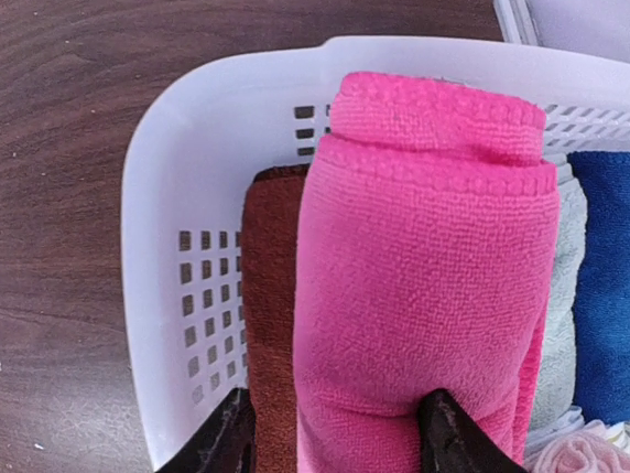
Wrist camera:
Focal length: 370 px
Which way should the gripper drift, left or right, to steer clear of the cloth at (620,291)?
left
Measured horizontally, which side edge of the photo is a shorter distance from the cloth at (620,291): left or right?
right
